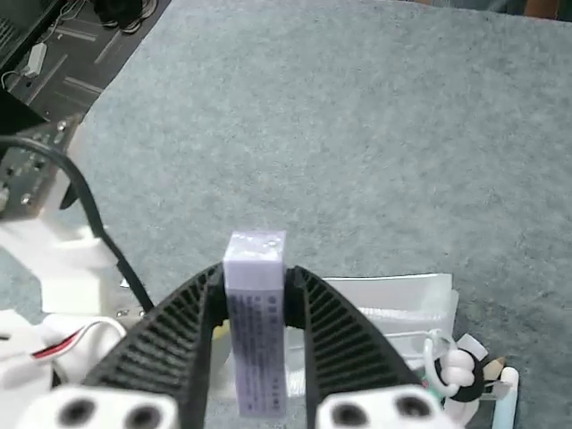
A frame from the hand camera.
the spot at pixel <305, 94> depth value = 45.8 centimetres
the spot at pixel <143, 155> depth value = 51.0 centimetres
the spot at pixel <106, 28> depth value = 178.1 centimetres
the spot at pixel <347, 390> depth value = 8.3 centimetres
the spot at pixel <107, 58> depth value = 169.3 centimetres
the spot at pixel <436, 378> depth value = 27.8 centimetres
